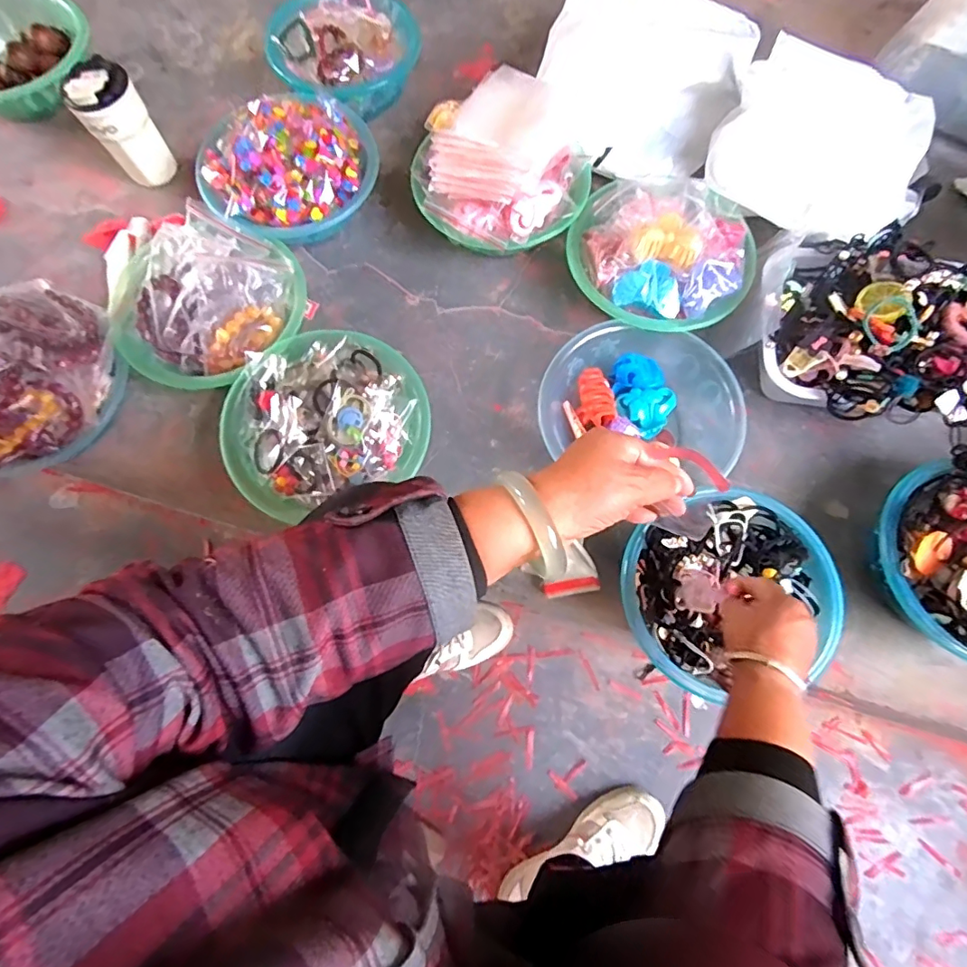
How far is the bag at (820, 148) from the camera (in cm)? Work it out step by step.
Opposite edges: (724, 117), (915, 210)
Physical span ≈ 29.5 cm
Span in the image = √((915 − 724)² + (210 − 117)²) = 212 px
Focal length ≈ 520 px
Distance from the camera = focal length × physical span ÷ span in the image = 520 × 29.5 ÷ 212 = 72.4 cm
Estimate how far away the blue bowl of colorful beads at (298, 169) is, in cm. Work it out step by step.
Opposite edges: (195, 169), (379, 169)
Physical span ≈ 25.8 cm
Span in the image = 379 − 195 = 184 px
Distance from the camera = focal length × physical span ÷ span in the image = 520 × 25.8 ÷ 184 = 72.9 cm
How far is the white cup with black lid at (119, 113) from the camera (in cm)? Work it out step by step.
Opposite edges: (74, 66), (172, 179)
Physical span ≈ 21.1 cm
Span in the image = √((172 − 74)² + (179 − 66)²) = 150 px
Distance from the camera = focal length × physical span ÷ span in the image = 520 × 21.1 ÷ 150 = 73.1 cm
